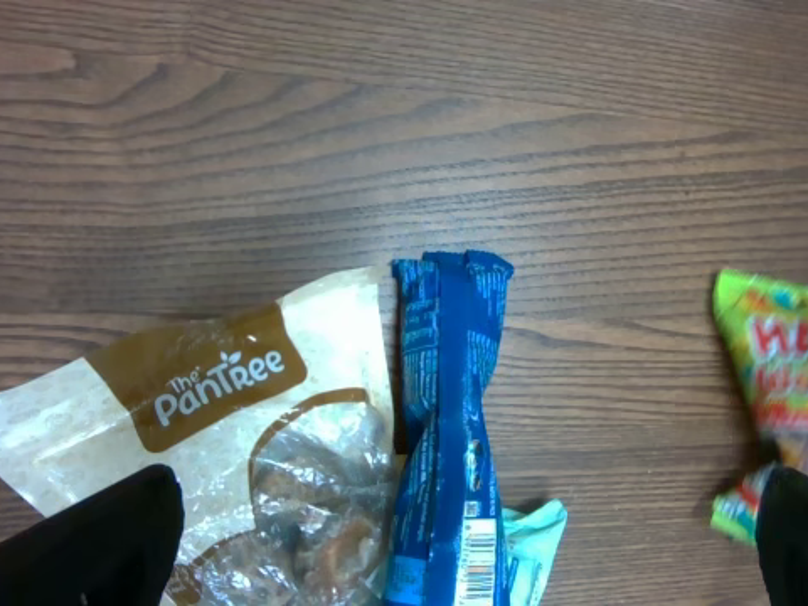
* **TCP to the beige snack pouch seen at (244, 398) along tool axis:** 12 cm
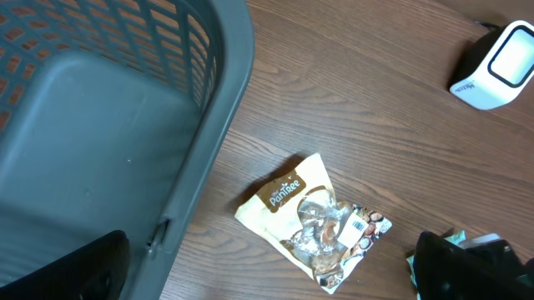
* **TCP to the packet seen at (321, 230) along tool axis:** 25 cm
